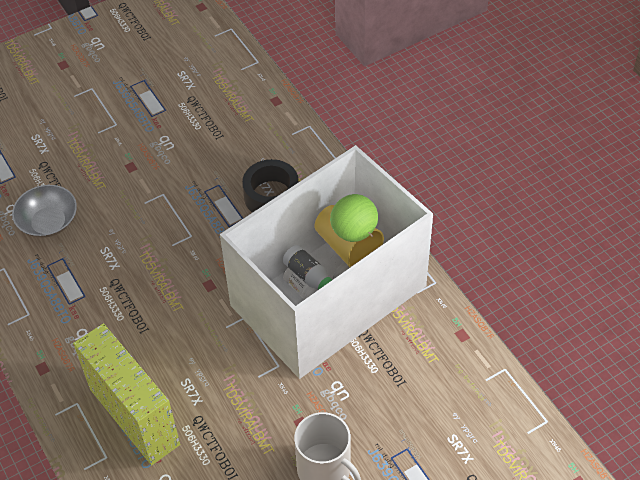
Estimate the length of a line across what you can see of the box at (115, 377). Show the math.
Physical span ≈ 24.1 cm
Edges: (82, 337), (173, 449)
Span in pixels = √((173 - 82)² + (449 - 337)²) = 144 px
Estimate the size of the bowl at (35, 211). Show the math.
Physical span ≈ 11.8 cm
Edges: (12, 211), (75, 211)
Span in pixels = 75 - 12 = 63 px
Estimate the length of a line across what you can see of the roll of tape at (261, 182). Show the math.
Physical span ≈ 10.9 cm
Edges: (244, 194), (289, 164)
Span in pixels = √((289 - 244)² + (194 - 164)²) = 54 px
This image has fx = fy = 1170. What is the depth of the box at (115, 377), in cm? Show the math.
Distance = focal length × physical span / span in pixels = 1170 × 24.1 / 144 = 195.8 cm
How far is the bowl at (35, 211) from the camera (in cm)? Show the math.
Distance = focal length × physical span / span in pixels = 1170 × 11.8 / 63 = 219.1 cm
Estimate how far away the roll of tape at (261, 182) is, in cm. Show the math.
Distance = focal length × physical span / span in pixels = 1170 × 10.9 / 54 = 236.2 cm
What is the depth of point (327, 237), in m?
2.089
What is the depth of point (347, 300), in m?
1.975
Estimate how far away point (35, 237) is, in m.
2.242
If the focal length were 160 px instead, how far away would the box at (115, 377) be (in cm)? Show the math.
Distance = focal length × physical span / span in pixels = 160 × 24.1 / 144 = 26.8 cm
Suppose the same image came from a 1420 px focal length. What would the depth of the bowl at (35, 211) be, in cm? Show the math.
Distance = focal length × physical span / span in pixels = 1420 × 11.8 / 63 = 266.0 cm
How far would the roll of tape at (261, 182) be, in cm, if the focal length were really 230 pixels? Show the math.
Distance = focal length × physical span / span in pixels = 230 × 10.9 / 54 = 46.4 cm
